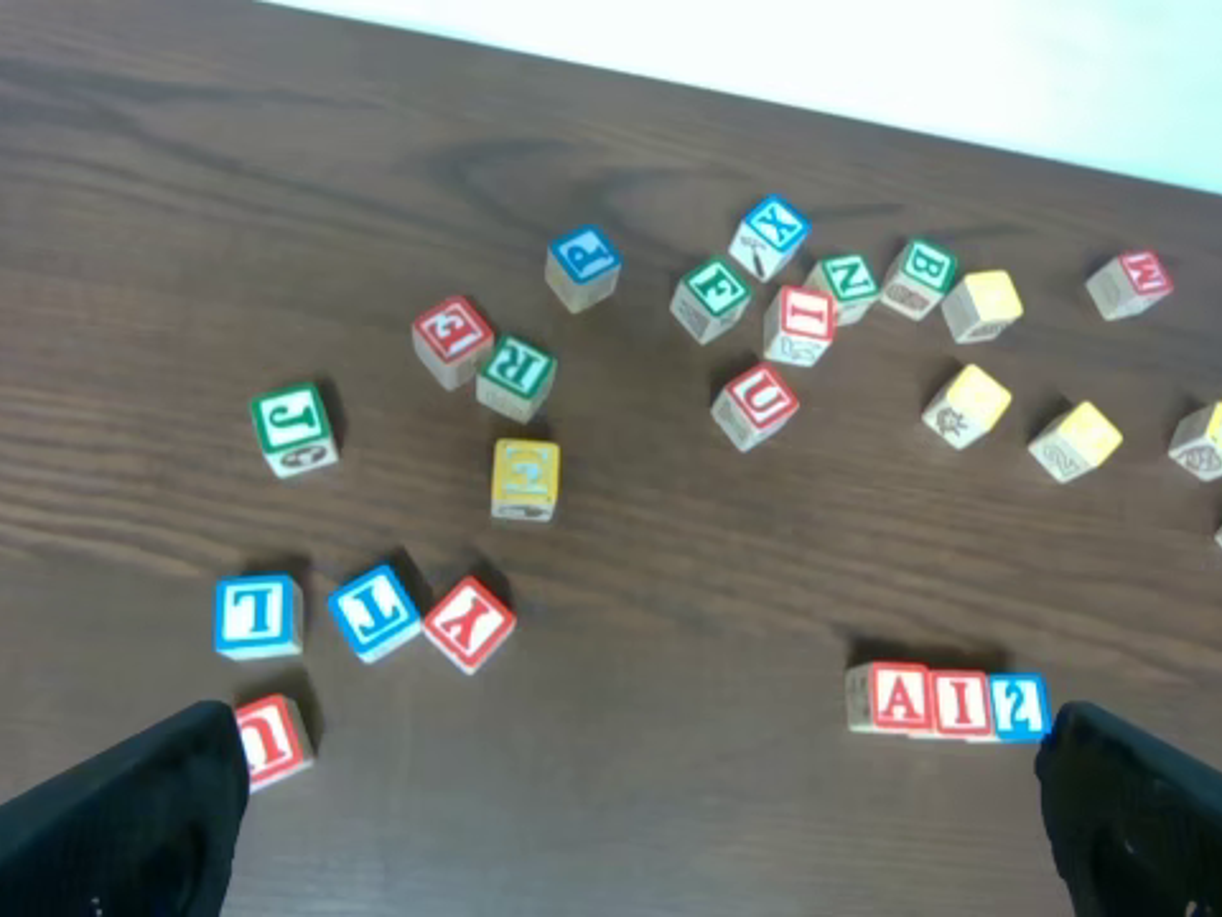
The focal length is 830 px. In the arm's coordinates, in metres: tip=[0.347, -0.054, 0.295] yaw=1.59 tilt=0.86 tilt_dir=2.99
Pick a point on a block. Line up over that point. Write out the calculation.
Block: at (258, 599)
Going straight down, the gripper lands at: (499, 785)
Offset right in the picture ≈ -0.109 m
Offset up in the picture ≈ 0.070 m
Picture right, in the arm's axes = (cos(yaw), sin(yaw)) = (cos(1.59), sin(1.59)) = (-0.019, 1.000)
Picture up, in the arm's axes = (-sin(yaw), cos(yaw)) = (-1.000, -0.019)
Move = offset right · picture right + offset up · picture up = -0.109 · (-0.019, 1.000) + 0.070 · (-1.000, -0.019) = (-0.068, -0.110) m
Goal = tip + move = (0.347, -0.054) + (-0.068, -0.110) = (0.279, -0.164) m
Distance to move = √((-0.068)² + (-0.110)²) = 0.129 m
Lined up before the move (within 0.02 m)? 0.129 ≥ 0.02, so no
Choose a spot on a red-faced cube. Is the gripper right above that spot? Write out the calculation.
Red-faced cube: at (451, 329)
Going straight down, the gripper lands at: (499, 785)
Offset right in the picture ≈ -0.041 m
Offset up in the picture ≈ 0.209 m
Picture right, in the arm's axes = (cos(yaw), sin(yaw)) = (cos(1.59), sin(1.59)) = (-0.019, 1.000)
Picture up, in the arm's axes = (-sin(yaw), cos(yaw)) = (-1.000, -0.019)
Move = offset right · picture right + offset up · picture up = -0.041 · (-0.019, 1.000) + 0.209 · (-1.000, -0.019) = (-0.208, -0.045) m
Goal = tip + move = (0.347, -0.054) + (-0.208, -0.045) = (0.139, -0.099) m
Distance to move = √((-0.208)² + (-0.045)²) = 0.213 m
Lined up (within 0.02 m)? 0.213 ≥ 0.02, so no
